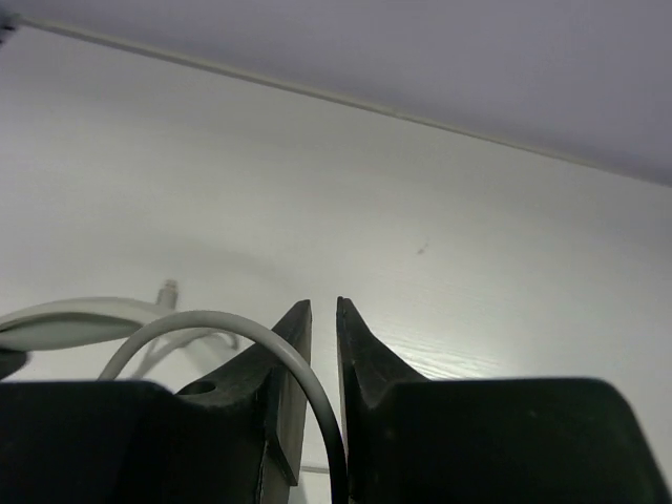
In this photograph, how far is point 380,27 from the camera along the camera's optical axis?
48.7cm

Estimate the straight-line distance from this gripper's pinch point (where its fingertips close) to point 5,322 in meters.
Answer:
0.16

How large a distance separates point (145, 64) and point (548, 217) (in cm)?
58.9

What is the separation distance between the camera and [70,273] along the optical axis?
1.476 feet

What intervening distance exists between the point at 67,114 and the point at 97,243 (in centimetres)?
20.5

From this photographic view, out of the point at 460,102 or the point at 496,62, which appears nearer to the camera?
the point at 496,62

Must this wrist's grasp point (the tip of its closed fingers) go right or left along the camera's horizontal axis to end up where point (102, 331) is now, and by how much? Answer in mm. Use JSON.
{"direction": "left", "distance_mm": 110}

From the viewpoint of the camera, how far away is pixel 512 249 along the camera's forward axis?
1.620 feet

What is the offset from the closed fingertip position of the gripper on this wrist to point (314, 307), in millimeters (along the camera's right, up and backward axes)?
(-20, -37, -301)

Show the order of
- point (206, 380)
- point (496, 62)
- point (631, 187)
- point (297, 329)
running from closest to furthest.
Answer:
point (206, 380) → point (297, 329) → point (496, 62) → point (631, 187)

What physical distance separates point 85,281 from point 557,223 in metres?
0.56

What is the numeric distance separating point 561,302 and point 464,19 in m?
0.33

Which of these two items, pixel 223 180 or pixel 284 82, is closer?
pixel 223 180

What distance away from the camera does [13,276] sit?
44.5 cm

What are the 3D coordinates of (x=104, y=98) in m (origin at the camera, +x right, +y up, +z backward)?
(-0.317, 0.213, -0.558)

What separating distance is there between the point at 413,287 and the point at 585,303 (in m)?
0.20

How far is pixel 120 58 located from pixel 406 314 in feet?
1.77

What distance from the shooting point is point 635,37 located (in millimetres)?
417

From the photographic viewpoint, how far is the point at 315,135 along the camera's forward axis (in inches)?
21.66

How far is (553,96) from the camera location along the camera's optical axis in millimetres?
501

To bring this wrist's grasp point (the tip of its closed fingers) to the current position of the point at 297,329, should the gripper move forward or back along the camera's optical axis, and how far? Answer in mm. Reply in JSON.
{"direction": "back", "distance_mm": 36}

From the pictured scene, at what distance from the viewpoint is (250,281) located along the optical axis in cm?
45.9

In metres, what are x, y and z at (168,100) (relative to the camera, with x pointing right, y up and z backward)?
(-0.231, 0.211, -0.562)

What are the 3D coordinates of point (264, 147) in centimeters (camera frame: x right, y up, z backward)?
(-9.6, 13.9, -53.8)

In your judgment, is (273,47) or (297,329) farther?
(273,47)

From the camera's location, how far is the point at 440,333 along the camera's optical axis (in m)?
0.45

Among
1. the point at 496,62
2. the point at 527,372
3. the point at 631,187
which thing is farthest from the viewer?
the point at 631,187
